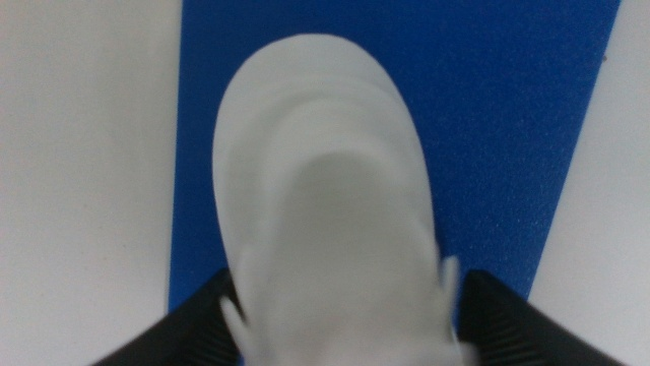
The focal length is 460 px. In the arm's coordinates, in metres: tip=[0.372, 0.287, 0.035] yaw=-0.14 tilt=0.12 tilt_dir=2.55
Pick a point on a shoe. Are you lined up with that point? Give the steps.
Shoe: at (325, 204)
Spot straight below the gripper: (351, 299)
Gap right in the picture ≈ -0.008 m
Gap up in the picture ≈ 0.023 m
Picture right, in the arm's axes = (cos(yaw), sin(yaw)) = (cos(-0.14), sin(-0.14)) = (0.990, -0.140)
Picture up, in the arm's axes = (-sin(yaw), cos(yaw)) = (0.140, 0.990)
Move = gap right × picture right + gap up × picture up = -0.008 × (0.990, -0.140) + 0.023 × (0.140, 0.990) = (-0.005, 0.024) m
Goal = tip + move = (0.372, 0.287) + (-0.005, 0.024) = (0.367, 0.311) m
Distance to move = √((-0.005)² + 0.024²) = 0.025 m
Lined up (within 0.02 m)? 0.025 ≥ 0.02, so no
